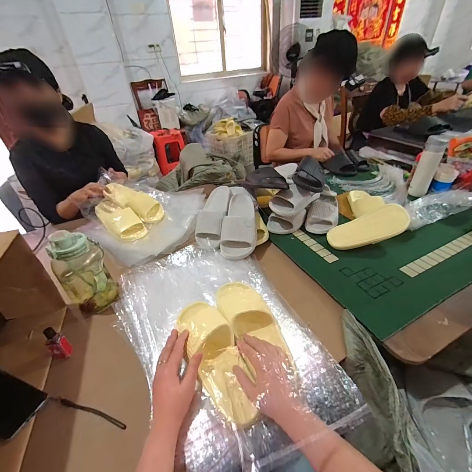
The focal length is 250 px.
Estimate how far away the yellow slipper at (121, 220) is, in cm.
91.4
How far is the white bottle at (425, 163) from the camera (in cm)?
97.5
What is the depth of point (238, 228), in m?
0.763
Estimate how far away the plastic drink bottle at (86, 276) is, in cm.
60.1
